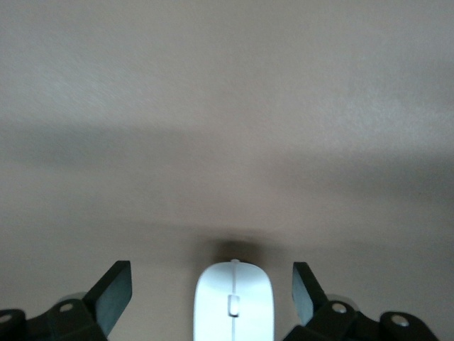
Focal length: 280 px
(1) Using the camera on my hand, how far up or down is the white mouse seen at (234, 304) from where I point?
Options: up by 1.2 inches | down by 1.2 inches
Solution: down by 1.2 inches
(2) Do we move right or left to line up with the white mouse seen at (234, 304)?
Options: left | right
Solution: right
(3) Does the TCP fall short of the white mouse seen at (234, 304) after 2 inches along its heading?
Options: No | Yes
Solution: No
